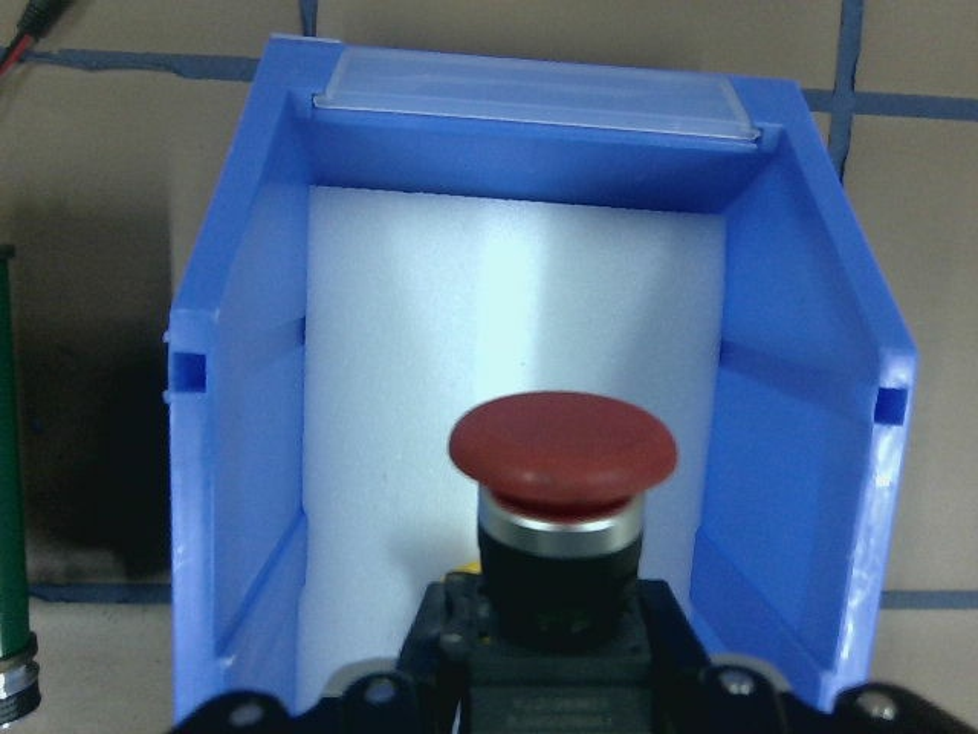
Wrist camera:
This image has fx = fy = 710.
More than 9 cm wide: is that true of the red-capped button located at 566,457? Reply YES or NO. NO.
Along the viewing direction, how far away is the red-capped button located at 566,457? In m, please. 0.119
